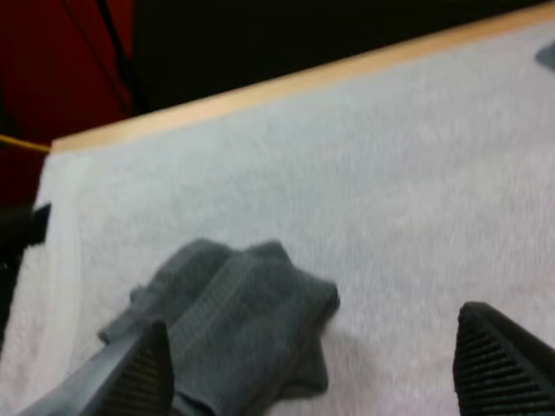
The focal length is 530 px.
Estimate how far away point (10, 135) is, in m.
1.10
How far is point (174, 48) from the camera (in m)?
1.19
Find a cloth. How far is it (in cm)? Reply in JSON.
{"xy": [222, 298], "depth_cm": 40.9}
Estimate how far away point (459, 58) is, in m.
0.68
